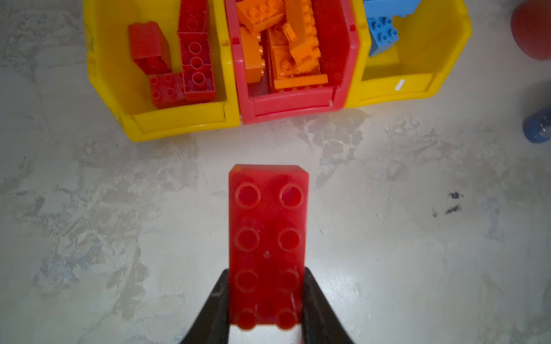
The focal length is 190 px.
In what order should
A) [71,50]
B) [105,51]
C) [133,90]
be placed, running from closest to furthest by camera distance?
[105,51], [133,90], [71,50]

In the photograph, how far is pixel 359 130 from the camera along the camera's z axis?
0.849 ft

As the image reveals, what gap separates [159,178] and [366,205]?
26.3 centimetres

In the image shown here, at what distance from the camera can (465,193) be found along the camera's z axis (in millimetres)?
262

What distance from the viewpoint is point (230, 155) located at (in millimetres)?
243

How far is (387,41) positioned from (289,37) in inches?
5.80

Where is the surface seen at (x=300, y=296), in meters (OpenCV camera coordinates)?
(0.015, 0.051, 0.080)

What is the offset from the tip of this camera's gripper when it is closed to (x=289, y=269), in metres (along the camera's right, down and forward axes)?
(0.011, -0.011, -0.015)

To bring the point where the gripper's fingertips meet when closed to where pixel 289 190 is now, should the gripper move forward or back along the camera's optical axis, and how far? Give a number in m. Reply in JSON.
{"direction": "back", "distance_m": 0.017}

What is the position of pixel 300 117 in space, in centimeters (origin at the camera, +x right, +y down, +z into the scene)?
(4.8, -5.9, 25.4)

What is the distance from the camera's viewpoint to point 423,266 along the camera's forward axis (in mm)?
248

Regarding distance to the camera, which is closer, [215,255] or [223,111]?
[223,111]

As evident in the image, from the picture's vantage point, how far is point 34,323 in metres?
0.211

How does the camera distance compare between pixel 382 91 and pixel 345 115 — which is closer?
pixel 382 91

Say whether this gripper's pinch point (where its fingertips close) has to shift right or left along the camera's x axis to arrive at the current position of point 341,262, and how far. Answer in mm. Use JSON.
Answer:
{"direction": "right", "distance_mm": 97}

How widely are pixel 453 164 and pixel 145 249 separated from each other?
0.412 m

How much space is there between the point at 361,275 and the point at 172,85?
1.030ft

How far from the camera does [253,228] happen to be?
7.5 cm

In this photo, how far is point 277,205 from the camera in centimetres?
7.7

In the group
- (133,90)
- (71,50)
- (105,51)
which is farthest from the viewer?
(71,50)

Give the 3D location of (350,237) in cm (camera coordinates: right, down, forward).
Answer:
(10.9, 8.5, 24.4)

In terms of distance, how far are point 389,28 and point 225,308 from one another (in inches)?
13.00

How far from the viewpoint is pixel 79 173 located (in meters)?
0.229

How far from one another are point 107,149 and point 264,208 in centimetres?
24.8

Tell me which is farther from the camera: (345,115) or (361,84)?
(345,115)

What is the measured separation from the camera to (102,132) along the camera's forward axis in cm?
23.5

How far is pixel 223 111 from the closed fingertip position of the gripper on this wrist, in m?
0.160
